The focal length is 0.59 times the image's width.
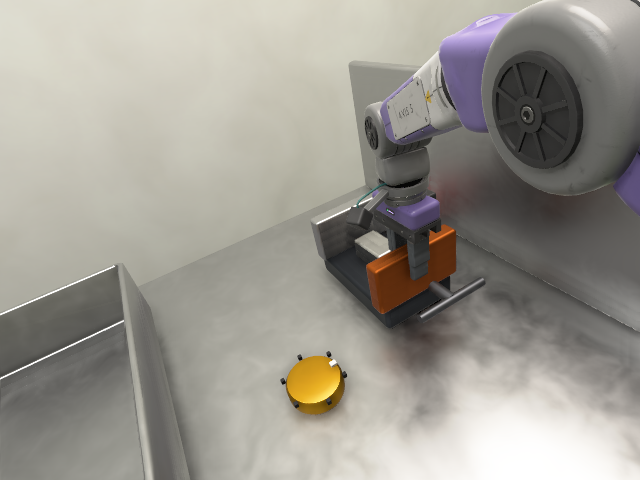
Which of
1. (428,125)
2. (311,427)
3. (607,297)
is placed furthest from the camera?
(607,297)

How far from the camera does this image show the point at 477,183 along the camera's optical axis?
2.269 feet

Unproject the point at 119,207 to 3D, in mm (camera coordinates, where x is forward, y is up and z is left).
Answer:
(1115, 95, 587)

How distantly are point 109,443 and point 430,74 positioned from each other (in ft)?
2.084

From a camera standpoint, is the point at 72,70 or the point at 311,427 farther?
the point at 72,70

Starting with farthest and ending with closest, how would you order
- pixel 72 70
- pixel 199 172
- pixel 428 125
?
pixel 199 172
pixel 72 70
pixel 428 125

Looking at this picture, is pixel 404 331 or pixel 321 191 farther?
pixel 321 191

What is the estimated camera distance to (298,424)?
53.1 cm

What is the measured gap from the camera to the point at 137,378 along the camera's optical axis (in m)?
0.486

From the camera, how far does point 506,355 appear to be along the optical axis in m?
0.555

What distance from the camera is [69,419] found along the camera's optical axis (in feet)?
1.986

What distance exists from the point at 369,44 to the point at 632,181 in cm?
127.8

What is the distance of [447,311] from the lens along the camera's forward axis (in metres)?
0.645

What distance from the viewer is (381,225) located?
78.0cm

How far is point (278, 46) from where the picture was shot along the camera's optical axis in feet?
3.740

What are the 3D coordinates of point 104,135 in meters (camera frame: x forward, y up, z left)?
(1.022, 0.280, 0.578)

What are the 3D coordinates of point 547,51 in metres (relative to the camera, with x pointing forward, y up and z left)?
(0.168, 0.083, -0.101)

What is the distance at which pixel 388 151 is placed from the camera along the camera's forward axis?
1.528 ft

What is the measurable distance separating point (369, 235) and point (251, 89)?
0.692 metres

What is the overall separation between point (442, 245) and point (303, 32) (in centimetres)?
88.2

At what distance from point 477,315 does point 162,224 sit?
3.152ft

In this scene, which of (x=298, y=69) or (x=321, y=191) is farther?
(x=321, y=191)

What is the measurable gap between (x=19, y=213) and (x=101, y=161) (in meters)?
0.245
